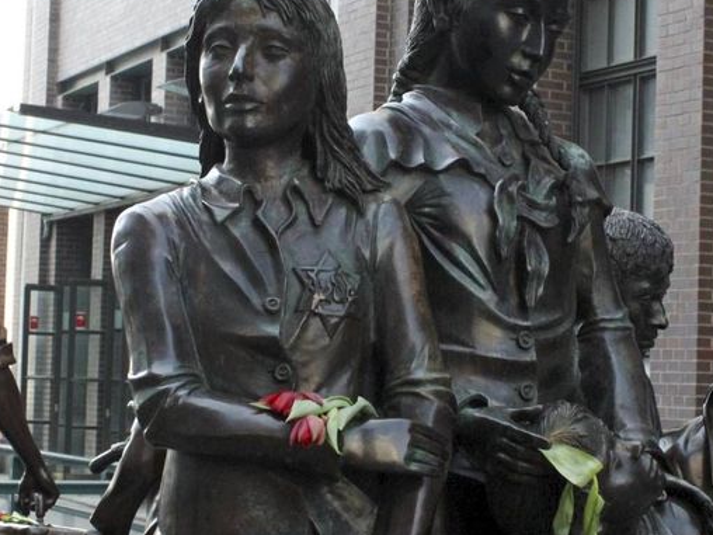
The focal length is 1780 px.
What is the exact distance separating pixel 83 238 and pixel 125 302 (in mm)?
24286

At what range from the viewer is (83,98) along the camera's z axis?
87.4ft

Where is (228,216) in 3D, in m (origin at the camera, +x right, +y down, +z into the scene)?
(-0.23, -0.09, 3.26)

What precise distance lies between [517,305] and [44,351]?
2339cm

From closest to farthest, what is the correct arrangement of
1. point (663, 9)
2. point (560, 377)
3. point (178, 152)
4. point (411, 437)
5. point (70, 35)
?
1. point (411, 437)
2. point (560, 377)
3. point (663, 9)
4. point (178, 152)
5. point (70, 35)

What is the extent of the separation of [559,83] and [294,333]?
11881 millimetres

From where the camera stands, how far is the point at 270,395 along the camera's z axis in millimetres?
3107

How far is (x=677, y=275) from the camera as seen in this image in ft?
42.3

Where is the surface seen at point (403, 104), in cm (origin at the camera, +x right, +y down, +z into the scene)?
(10, -35, 381)

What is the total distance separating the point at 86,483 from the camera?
9018 mm

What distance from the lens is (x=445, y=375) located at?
3.24 metres

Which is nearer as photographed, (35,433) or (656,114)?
(656,114)

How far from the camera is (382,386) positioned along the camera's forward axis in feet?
10.9

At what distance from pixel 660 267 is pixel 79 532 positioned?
1764mm

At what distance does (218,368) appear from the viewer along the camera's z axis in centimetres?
320

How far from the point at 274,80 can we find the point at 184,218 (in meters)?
0.30

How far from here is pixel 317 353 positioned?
322cm

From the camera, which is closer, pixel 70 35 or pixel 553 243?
pixel 553 243

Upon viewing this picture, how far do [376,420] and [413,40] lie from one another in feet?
3.82

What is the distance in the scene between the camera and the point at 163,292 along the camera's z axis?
10.4 ft

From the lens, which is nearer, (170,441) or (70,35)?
(170,441)

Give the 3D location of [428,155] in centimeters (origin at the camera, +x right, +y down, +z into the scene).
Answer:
(15, -23, 368)

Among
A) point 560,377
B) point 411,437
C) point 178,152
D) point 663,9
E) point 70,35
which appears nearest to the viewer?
point 411,437
